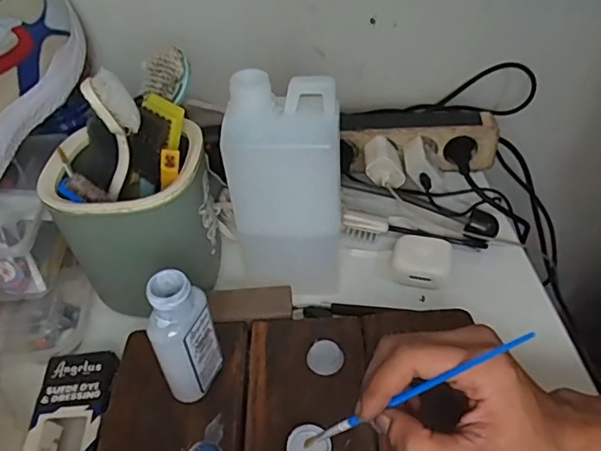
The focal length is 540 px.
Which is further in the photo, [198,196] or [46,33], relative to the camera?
[46,33]

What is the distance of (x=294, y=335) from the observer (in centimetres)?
43.4

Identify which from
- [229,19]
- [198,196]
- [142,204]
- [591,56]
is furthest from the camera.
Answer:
[591,56]

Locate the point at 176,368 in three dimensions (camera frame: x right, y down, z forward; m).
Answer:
(-0.085, 0.098, 0.371)

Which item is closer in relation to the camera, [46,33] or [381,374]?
[381,374]

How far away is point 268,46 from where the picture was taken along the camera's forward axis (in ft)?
2.175

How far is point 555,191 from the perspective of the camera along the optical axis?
1.049m

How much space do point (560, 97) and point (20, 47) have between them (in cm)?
80.7

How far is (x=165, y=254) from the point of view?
1.445ft

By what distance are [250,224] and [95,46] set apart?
13.54 inches

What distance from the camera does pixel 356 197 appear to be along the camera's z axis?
60.6 cm

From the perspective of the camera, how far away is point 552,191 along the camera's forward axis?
1.052 meters

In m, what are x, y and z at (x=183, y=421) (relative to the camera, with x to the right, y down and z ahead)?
(-0.083, 0.140, 0.387)

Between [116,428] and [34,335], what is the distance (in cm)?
14.4

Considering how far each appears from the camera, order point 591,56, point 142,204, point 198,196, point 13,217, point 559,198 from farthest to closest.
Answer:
1. point 559,198
2. point 591,56
3. point 13,217
4. point 198,196
5. point 142,204

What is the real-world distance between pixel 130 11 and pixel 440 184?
402mm

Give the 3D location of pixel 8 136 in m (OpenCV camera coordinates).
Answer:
(-0.255, -0.078, 0.475)

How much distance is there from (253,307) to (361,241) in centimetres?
15.2

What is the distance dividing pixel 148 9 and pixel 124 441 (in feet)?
1.546

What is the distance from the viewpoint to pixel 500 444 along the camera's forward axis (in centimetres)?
29.2

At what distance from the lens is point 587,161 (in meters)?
0.988

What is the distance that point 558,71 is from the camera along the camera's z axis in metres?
0.869
